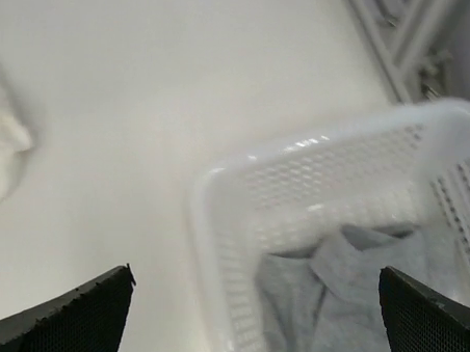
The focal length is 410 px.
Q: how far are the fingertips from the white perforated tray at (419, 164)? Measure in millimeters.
312

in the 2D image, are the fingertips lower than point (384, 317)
no

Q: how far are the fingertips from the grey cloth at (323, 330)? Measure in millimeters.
210

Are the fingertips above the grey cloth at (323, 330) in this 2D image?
yes

